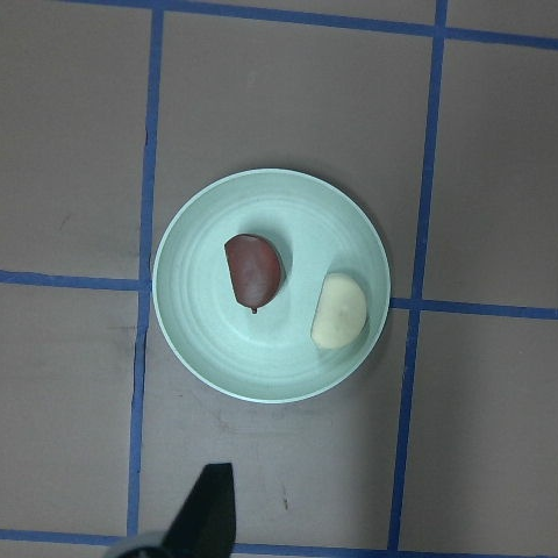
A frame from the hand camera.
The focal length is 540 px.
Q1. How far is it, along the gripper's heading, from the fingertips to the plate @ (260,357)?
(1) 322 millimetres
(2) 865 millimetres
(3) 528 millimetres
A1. 1

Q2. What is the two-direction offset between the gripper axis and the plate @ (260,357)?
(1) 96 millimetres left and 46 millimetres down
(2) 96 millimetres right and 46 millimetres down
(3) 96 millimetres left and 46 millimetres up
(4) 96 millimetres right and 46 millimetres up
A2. 1

